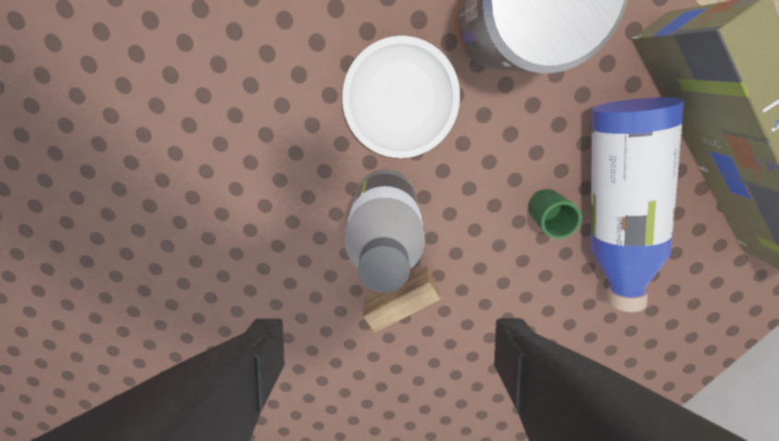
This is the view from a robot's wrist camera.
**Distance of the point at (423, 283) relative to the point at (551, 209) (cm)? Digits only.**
12.9

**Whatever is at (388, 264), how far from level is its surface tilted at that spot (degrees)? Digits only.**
0

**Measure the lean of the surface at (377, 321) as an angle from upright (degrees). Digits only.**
90

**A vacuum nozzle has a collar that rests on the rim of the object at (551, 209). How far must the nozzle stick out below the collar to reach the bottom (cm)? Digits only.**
3.4

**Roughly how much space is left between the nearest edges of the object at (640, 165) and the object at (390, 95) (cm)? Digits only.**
10.2

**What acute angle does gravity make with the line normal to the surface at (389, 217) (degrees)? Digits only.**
62

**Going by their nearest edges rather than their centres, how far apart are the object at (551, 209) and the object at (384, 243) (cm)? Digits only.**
9.7

